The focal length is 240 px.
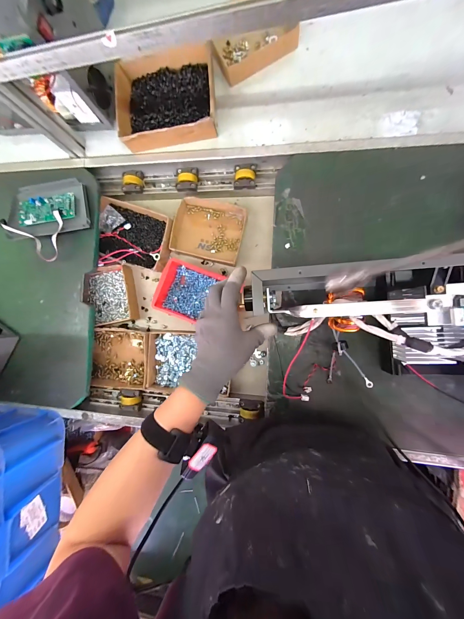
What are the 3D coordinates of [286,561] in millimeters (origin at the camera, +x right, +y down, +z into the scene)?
(28, 131, 125)

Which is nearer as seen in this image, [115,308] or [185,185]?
[185,185]

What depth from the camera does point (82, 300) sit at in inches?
24.09

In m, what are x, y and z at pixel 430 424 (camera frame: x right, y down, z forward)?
(0.395, 0.228, 0.479)

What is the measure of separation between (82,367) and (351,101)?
34.22 inches

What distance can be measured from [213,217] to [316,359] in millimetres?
432

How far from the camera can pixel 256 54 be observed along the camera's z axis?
540mm

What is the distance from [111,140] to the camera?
0.628 m

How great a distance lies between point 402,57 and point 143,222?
2.253ft

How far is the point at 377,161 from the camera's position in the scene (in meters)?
0.500

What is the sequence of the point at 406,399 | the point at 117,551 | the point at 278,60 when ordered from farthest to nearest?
the point at 278,60 > the point at 406,399 > the point at 117,551

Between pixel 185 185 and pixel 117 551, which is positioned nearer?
pixel 117 551

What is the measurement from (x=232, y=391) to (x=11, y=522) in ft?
1.671

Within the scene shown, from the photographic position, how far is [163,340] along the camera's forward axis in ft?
2.083

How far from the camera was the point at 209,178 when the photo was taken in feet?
2.046

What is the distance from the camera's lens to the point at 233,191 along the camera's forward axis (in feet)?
1.955

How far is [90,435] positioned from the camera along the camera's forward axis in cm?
100.2

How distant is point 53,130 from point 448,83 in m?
0.843

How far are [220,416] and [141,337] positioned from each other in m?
0.289

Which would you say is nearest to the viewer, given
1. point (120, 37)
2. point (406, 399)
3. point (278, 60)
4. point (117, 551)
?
point (117, 551)

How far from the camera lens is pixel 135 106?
57.3 cm

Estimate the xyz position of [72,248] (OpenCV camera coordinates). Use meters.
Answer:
(-0.398, -0.151, 0.602)

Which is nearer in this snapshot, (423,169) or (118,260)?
(423,169)
